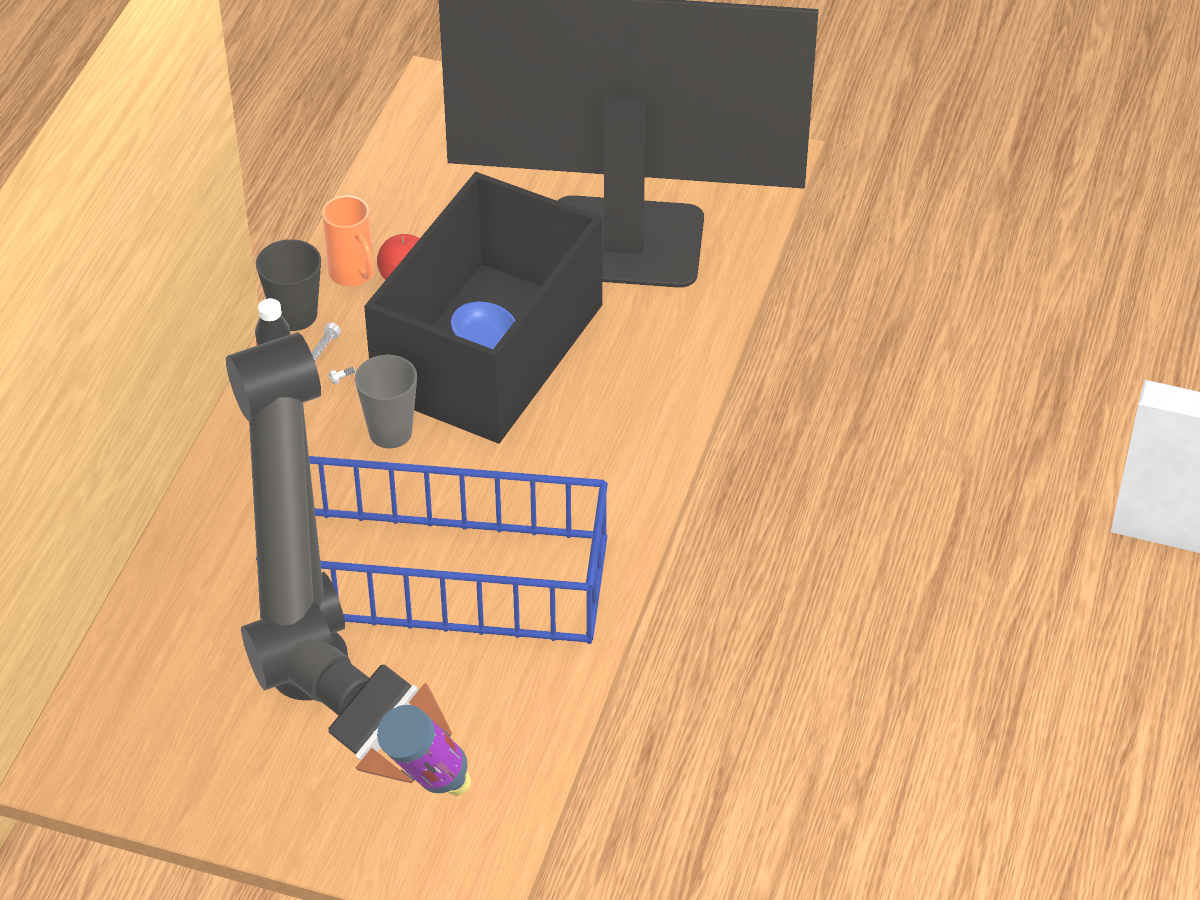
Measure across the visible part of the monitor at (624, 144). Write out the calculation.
True span ≈ 50.7 cm
Edge pixels: (446, 144), (807, 144)
Span in pixels = 807 - 446 = 361 px
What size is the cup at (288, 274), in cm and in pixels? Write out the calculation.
True span ≈ 11.8 cm
Edge pixels: (288, 239), (288, 323)
Span in pixels = 323 - 239 = 84 px
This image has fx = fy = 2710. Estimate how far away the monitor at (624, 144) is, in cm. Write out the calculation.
Depth = focal length × true span / span in pixels = 2710 × 50.7 / 361 = 380.6 cm
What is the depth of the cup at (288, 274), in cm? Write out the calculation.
Depth = focal length × true span / span in pixels = 2710 × 11.8 / 84 = 380.7 cm
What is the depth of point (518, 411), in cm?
368.4
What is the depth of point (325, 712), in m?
3.36
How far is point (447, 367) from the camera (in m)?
3.60
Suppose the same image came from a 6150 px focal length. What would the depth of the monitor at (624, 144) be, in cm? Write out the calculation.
Depth = focal length × true span / span in pixels = 6150 × 50.7 / 361 = 863.7 cm
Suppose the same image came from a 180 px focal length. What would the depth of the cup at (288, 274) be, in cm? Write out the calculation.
Depth = focal length × true span / span in pixels = 180 × 11.8 / 84 = 25.3 cm
